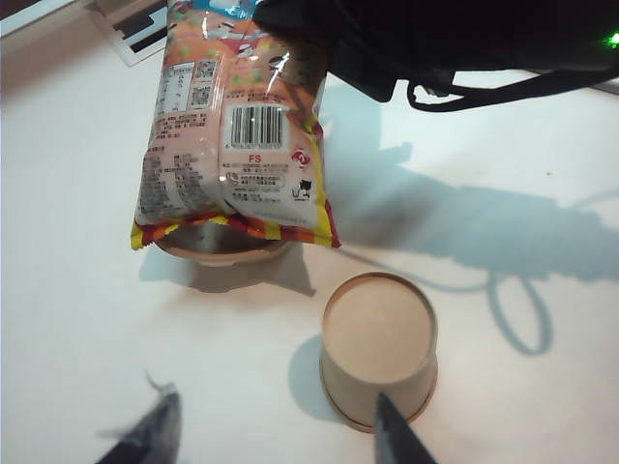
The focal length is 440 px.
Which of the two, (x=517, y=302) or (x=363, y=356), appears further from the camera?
(x=517, y=302)

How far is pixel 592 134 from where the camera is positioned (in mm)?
350

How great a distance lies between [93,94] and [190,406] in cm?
32.6

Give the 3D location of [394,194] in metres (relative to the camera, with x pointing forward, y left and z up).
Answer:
(0.346, -0.060, 0.030)

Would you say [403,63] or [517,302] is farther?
[517,302]

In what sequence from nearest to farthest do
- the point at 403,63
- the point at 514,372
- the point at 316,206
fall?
the point at 403,63 → the point at 316,206 → the point at 514,372

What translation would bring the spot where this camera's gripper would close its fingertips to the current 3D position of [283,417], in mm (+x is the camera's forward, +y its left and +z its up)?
(184, 12, -79)

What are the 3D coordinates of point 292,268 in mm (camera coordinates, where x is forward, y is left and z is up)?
(326, 19, -26)

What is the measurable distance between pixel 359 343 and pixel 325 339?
15mm

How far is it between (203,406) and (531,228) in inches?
10.19

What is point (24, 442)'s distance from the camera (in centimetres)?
28.9

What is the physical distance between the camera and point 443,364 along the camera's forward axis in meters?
0.28

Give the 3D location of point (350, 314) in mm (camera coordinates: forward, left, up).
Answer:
(206, -15, -38)

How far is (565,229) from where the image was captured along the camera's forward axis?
0.32 meters

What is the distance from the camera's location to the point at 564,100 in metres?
0.37

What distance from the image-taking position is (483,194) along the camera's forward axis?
1.104 ft

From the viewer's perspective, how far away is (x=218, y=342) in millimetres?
307

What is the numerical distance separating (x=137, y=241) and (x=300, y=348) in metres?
0.13

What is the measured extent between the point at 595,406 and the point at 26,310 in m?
0.40

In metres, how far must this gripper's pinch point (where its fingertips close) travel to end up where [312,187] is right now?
0.17

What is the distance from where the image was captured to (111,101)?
43.3 cm

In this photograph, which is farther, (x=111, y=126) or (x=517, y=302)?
(x=111, y=126)

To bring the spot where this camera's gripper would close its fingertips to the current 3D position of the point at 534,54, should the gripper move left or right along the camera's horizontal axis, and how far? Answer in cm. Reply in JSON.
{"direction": "right", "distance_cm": 10.0}

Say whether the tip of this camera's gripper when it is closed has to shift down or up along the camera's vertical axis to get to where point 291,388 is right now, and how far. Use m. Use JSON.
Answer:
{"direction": "down", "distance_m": 0.063}

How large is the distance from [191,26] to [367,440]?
0.898 ft

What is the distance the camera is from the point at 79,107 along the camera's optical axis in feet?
1.42

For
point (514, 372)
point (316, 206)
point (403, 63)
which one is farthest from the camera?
point (514, 372)
